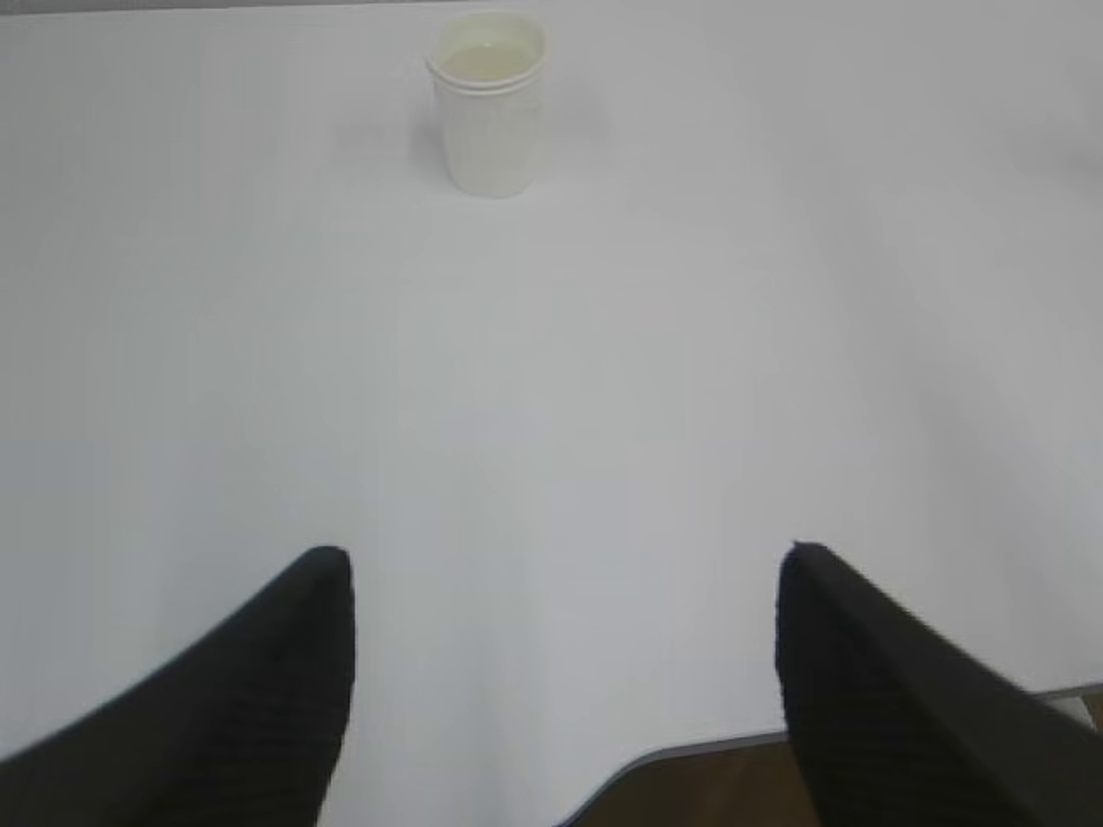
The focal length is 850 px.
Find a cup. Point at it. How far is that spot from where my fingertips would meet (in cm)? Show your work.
Where the fingertips would meet: at (567, 608), depth ≈ 12.0 cm
Cup: at (488, 55), depth ≈ 49.8 cm
Ahead = object depth − fingertip depth = 49.8 − 12.0 = 37.8 cm
Right of the fingertips ≈ -3.9 cm
Down from the fingertips ≈ -22.4 cm
Straight-line distance = √(ahead² + right² + down²) = √(37.8² + (-3.9)² + (-22.4)²) = 44.1 cm
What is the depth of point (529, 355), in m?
0.448
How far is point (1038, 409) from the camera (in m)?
0.436
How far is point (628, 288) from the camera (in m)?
0.480
